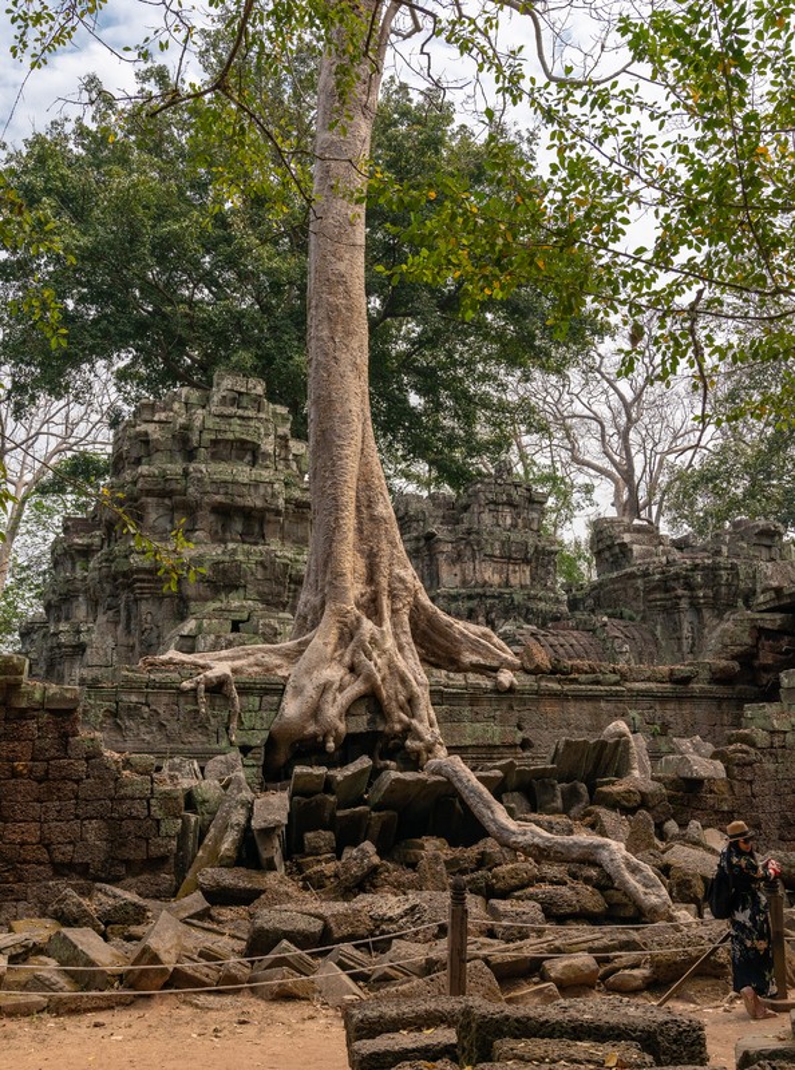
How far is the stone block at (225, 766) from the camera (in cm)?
839.5
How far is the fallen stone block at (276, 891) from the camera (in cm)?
673.4
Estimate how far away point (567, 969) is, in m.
5.453
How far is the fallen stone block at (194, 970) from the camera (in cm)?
545.3
